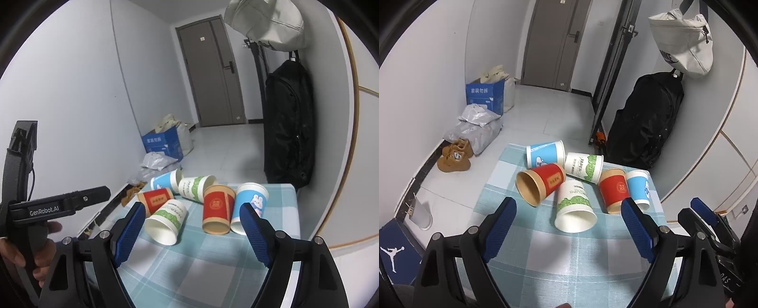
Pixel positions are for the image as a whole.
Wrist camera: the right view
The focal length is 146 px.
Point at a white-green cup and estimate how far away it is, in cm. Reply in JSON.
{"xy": [584, 167], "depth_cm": 30.4}
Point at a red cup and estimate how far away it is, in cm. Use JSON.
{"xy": [542, 185], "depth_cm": 23.4}
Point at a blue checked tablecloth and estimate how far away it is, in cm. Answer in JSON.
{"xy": [568, 256], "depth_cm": 20.4}
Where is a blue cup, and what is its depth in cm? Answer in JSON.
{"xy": [639, 189], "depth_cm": 27.6}
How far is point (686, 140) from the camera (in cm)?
36.1
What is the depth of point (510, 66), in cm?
164.0
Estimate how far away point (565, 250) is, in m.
0.21
